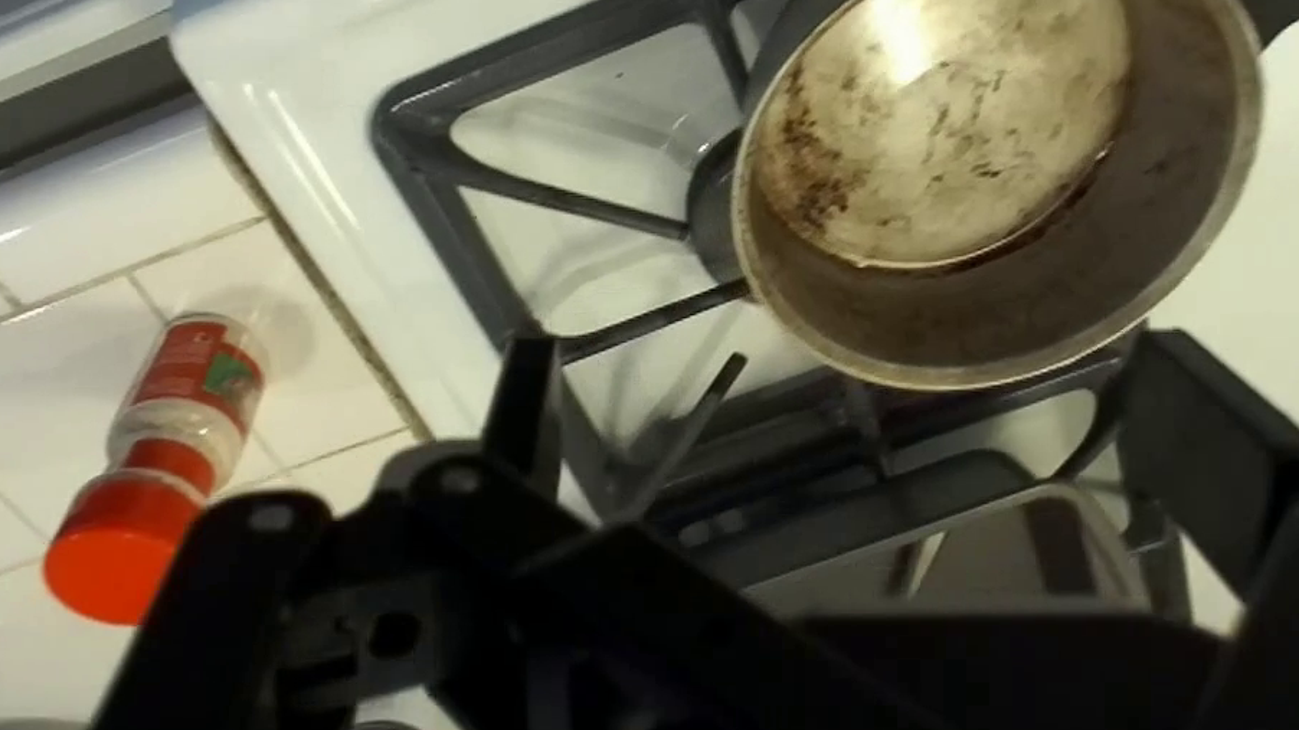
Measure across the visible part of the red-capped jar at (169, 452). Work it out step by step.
Actual span ≈ 12.0 cm
Edges: (85, 617), (237, 321)
Apparent span = √((237 − 85)² + (617 − 321)²) = 333 px
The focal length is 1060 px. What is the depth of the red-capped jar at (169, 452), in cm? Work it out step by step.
Depth = focal length × actual span / apparent span = 1060 × 12.0 / 333 = 38.2 cm
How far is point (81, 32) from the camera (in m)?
0.413
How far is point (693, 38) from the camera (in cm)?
39.9
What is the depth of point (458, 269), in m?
0.418
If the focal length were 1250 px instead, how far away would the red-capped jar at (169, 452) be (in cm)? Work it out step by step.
Depth = focal length × actual span / apparent span = 1250 × 12.0 / 333 = 45.0 cm
